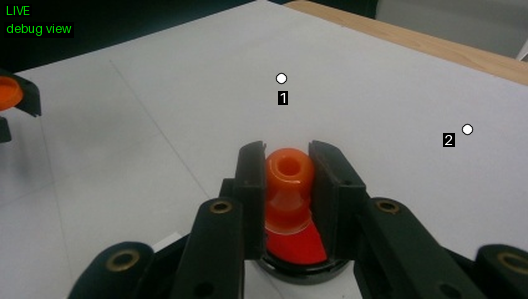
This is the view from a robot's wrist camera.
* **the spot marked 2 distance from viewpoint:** 218 mm.
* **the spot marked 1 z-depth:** 298 mm.
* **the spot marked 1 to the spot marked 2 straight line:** 178 mm.
